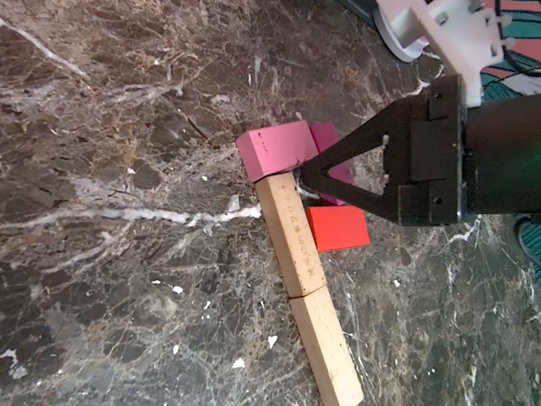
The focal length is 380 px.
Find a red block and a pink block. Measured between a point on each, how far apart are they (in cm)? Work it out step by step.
Red block: pixel (337, 223), depth ≈ 27.6 cm
Pink block: pixel (280, 147), depth ≈ 26.0 cm
Gap across the image ≈ 6.4 cm
Depth gap = 27.6 − 26.0 = 1.6 cm
Straight-line distance = √(gap across the image² + depth gap²) = √(6.4² + 1.6²) = 6.6 cm
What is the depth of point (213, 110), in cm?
25.2
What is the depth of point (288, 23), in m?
0.32
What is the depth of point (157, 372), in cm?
19.2
